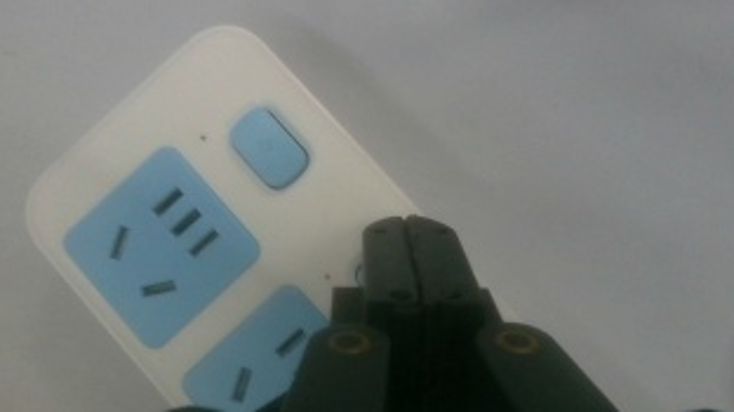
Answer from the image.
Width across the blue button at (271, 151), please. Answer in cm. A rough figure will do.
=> 1 centimeter
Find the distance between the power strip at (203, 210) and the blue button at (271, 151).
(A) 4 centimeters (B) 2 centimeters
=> B
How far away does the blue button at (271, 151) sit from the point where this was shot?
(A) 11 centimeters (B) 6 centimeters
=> A
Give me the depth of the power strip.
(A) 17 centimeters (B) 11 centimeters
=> B
